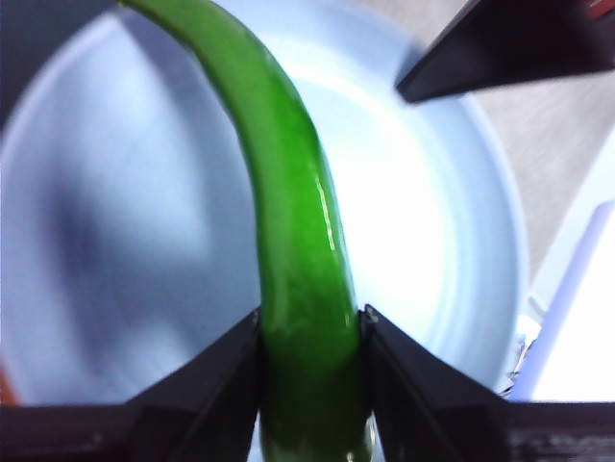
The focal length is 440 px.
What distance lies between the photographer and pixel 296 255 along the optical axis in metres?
0.115

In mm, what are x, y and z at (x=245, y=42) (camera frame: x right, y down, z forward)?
(-22, -59, 137)

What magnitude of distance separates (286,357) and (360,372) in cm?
2.1

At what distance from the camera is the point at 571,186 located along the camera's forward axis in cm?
37.1

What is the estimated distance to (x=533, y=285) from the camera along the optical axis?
12.83 inches

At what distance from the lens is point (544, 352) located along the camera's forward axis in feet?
1.046

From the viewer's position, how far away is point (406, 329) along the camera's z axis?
24.6 cm

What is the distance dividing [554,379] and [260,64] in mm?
309

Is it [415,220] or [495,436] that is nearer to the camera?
[495,436]

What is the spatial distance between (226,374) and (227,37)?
10.3cm

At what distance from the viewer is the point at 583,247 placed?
363mm

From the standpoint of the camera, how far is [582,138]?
39.2 centimetres

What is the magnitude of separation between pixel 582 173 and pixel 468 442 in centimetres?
38.8

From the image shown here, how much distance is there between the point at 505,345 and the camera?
0.959 ft

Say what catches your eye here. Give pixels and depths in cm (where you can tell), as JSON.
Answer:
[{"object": "plate", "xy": [115, 231]}, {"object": "pepper", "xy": [298, 250], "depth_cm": 11.5}]

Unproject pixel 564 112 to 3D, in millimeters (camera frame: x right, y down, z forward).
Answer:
(224, -107, 393)

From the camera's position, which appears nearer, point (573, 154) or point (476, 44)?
point (476, 44)
